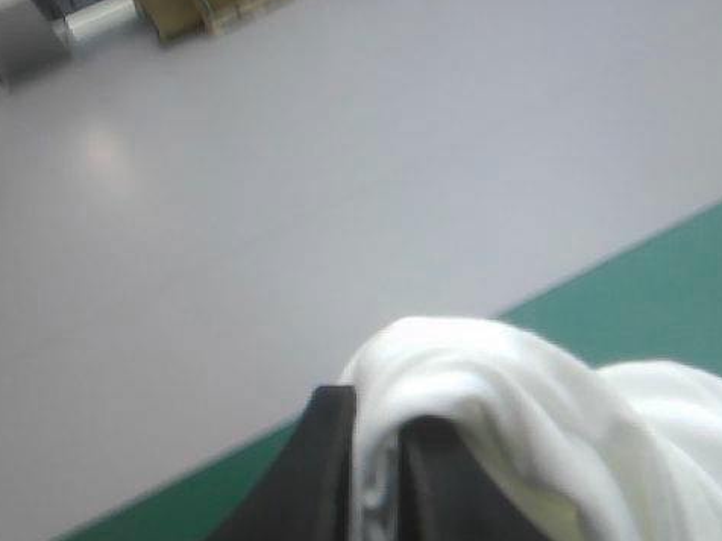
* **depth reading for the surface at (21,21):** 440.9 cm
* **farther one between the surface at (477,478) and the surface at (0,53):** The surface at (0,53)
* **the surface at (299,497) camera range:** 8.4 cm
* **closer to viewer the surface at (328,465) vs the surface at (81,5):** The surface at (328,465)
